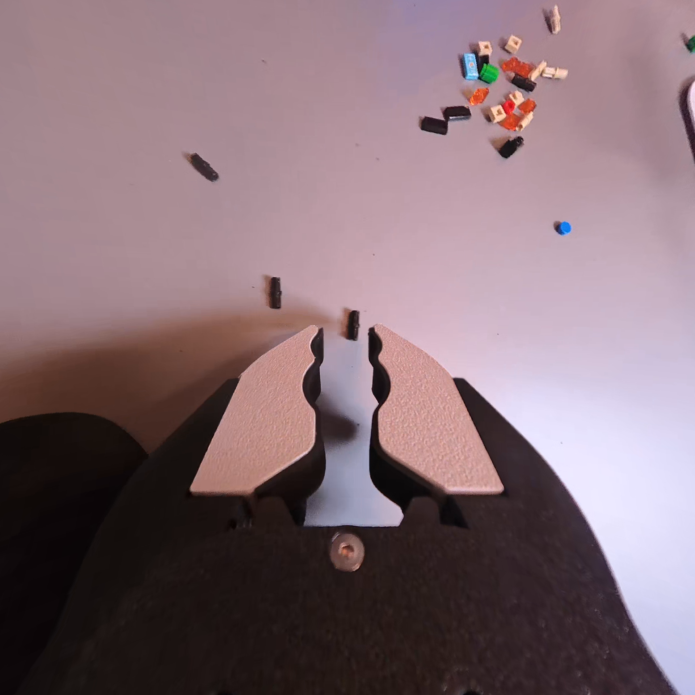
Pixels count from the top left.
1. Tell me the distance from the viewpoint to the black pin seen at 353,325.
15.6 centimeters
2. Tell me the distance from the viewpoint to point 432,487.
6.4 centimeters
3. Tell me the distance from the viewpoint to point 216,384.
14.6 centimeters
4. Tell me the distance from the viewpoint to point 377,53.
18.5 centimeters
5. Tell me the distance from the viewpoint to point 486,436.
7.5 centimeters
